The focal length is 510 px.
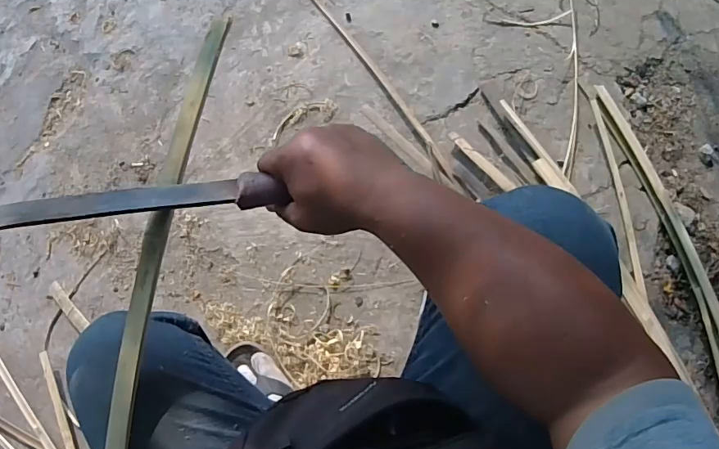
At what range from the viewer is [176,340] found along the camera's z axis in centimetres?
45.9

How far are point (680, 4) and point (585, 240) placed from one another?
90.4 centimetres

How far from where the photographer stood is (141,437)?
38.5cm

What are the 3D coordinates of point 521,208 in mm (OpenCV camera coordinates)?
(134, -14, 400)

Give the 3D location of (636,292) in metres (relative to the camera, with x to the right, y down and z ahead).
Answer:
(0.459, 0.103, 0.735)

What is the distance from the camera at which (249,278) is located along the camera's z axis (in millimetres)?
830

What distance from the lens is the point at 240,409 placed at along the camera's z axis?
0.445 metres

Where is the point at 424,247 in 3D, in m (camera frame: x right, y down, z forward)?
(0.045, 0.016, 0.346)

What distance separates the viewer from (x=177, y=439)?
396 mm

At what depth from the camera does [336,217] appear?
1.251 feet

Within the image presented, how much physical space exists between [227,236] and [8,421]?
1.930ft

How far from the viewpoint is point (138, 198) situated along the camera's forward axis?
39.0 centimetres

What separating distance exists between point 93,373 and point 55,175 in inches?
27.76

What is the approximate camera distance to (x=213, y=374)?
45.8cm

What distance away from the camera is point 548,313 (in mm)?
300
